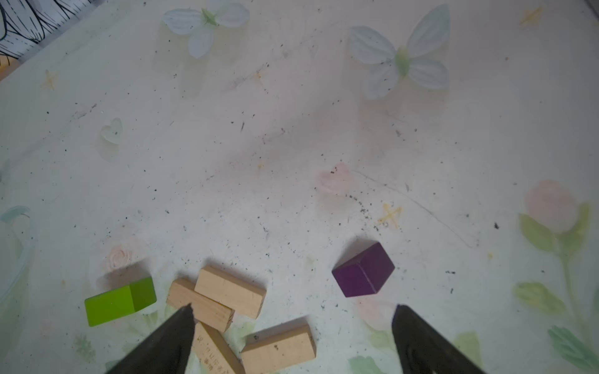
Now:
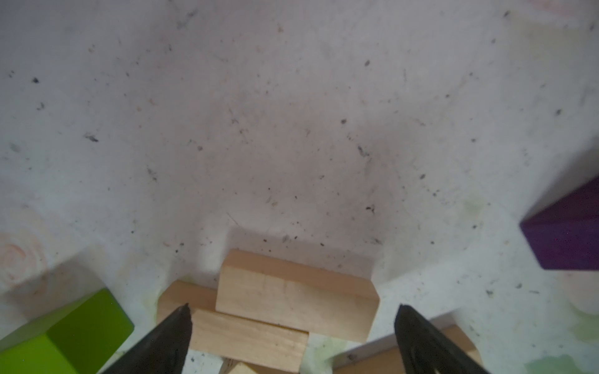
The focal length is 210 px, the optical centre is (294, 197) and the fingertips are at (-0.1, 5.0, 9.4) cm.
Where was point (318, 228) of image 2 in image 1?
[245, 260]
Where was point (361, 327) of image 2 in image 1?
[254, 309]
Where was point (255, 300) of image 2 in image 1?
[211, 288]
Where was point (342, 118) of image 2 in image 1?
[258, 216]
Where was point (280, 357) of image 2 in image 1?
[217, 321]
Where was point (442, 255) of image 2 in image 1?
[299, 282]
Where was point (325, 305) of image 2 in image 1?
[240, 295]
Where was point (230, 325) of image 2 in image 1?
[199, 299]
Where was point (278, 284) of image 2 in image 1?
[221, 281]
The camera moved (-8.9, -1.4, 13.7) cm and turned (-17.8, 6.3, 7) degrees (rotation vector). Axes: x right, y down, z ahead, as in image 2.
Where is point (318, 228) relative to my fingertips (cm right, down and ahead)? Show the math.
In image 1: (245, 260)
Lens distortion: small
Corrected for the turn = (245, 260) rotated by (17.8, -6.3, -7) degrees = (227, 201)
Disparity in x = 227 - 318 = -91 px
Pixels from centre = 227 - 294 = -67 px
Depth = (focal length · move right - pixels from centre · move ahead) / disparity = (210 · (-8.9) - (-67) · 13.7) / (-91) = (-1869 - (-917.9)) / (-91) = -951.1 / (-91) = 10.5 cm
Right of the camera = (x - centre x) · depth / focal length = (318 - 294) · 10.5 / 210 = 1.2 cm
Down from the camera = (y - centre y) · depth / focal length = (228 - 197) · 10.5 / 210 = 1.6 cm
From the fingertips = (right, down, depth) - fingertips = (1.2, 1.6, 10.5) - (-0.1, 5.0, 9.4) = (1.3, -3.4, 1.1) cm
Would closing now pinch that exact spot? no
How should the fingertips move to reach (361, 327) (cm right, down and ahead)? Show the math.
In image 1: (254, 309)
Lens distortion: small
Corrected for the turn = (254, 309) rotated by (17.8, -6.3, -7) degrees = (244, 242)
Disparity in x = 244 - 361 = -117 px
Pixels from centre = 244 - 294 = -50 px
Depth = (focal length · move right - pixels from centre · move ahead) / disparity = (210 · (-8.9) - (-50) · 13.7) / (-117) = (-1869 - (-685)) / (-117) = -1184 / (-117) = 10.1 cm
Right of the camera ≈ 3.2 cm
Down from the camera ≈ 5.8 cm
From the fingertips = (right, down, depth) - fingertips = (3.2, 5.8, 10.1) - (-0.1, 5.0, 9.4) = (3.3, 0.8, 0.7) cm
Would closing now pinch that exact spot? maybe
